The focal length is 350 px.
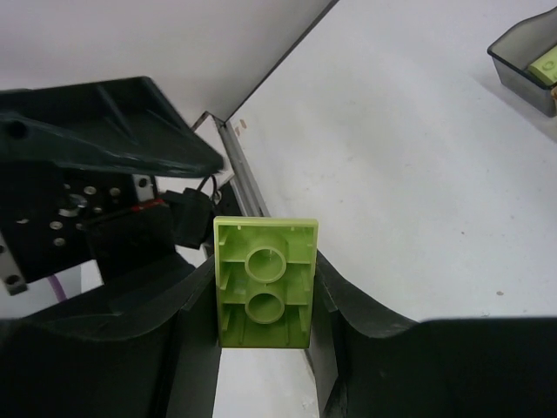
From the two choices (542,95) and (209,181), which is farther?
(209,181)

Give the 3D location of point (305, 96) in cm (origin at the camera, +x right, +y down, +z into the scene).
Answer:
(4.3, -19.9, 59.3)

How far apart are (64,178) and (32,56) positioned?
21.56 inches

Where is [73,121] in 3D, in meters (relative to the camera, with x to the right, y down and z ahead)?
(-0.097, -0.042, 0.159)

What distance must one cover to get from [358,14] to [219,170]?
55.0cm

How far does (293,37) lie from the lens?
2.399 ft

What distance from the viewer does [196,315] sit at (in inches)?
3.40

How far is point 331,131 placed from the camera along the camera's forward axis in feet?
1.75

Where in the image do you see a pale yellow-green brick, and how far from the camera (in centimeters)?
(265, 282), 10.9 centimeters

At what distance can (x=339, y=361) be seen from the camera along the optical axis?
0.211 ft

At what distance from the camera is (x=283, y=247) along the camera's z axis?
0.11 meters

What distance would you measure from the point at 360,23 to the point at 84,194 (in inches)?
20.72

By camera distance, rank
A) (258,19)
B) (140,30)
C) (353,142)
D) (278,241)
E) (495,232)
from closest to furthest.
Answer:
(278,241) < (495,232) < (353,142) < (140,30) < (258,19)

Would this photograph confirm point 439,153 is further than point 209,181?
No

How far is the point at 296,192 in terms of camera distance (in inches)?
21.54

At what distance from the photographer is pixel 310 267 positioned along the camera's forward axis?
4.39 inches

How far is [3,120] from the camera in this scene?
0.13m

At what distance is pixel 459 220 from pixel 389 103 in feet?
0.64
